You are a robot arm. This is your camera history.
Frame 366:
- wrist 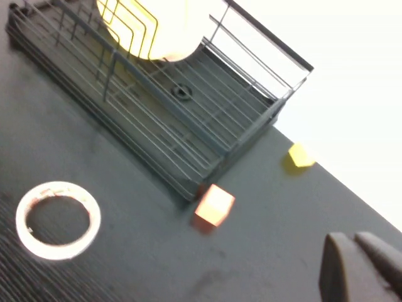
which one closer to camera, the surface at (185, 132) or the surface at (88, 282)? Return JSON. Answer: {"result": "surface at (88, 282)"}
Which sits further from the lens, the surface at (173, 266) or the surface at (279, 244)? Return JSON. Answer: {"result": "surface at (279, 244)"}
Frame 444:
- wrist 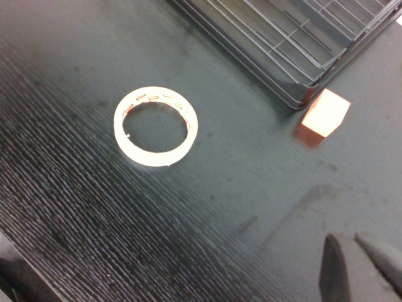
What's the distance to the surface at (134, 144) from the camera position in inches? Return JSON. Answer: {"result_in": 17.0}
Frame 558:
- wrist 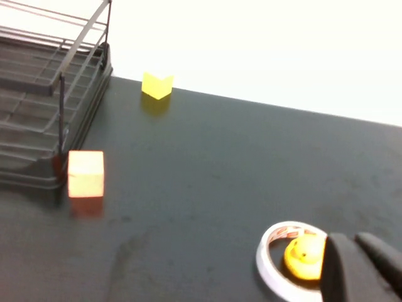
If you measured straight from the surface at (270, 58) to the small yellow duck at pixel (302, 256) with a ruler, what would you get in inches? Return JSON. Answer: {"result_in": 13.9}
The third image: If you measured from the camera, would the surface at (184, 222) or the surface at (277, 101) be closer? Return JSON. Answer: {"result": "surface at (184, 222)"}
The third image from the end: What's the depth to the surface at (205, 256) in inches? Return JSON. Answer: {"result_in": 20.6}
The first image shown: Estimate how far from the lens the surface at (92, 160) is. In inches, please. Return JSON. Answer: {"result_in": 21.2}
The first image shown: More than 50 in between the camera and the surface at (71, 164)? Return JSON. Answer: {"result": false}
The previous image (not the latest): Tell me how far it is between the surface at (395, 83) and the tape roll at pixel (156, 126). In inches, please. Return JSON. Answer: {"result_in": 13.7}
